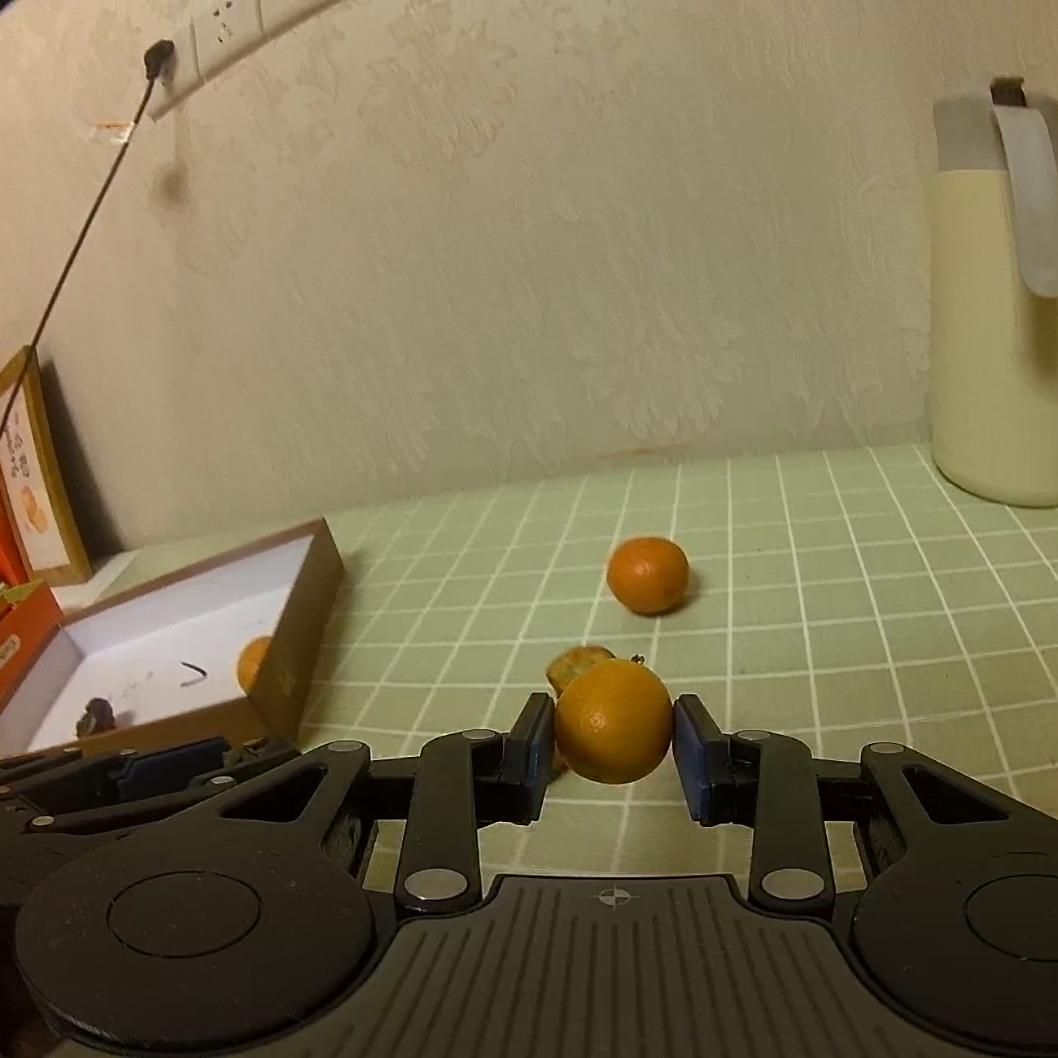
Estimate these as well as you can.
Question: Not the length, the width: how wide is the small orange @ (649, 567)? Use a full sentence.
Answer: In reality, the small orange @ (649, 567) is 43 mm wide.

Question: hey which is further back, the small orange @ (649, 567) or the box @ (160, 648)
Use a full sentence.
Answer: Seen from the camera, of the small orange @ (649, 567) and the box @ (160, 648) the further one is the box.

